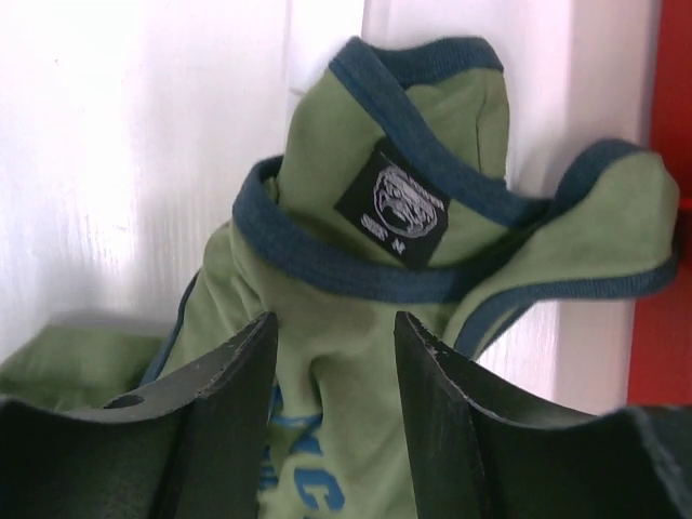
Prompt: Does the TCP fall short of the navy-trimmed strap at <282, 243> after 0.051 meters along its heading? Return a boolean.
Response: False

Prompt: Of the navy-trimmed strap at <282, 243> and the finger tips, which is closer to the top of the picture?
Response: The navy-trimmed strap at <282, 243>.

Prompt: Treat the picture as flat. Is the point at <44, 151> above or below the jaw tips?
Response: Above.

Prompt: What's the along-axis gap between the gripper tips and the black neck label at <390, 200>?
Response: 0.045 meters.

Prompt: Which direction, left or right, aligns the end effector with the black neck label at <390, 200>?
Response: Right.

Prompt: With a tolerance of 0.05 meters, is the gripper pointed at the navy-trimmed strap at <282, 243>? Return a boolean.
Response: True

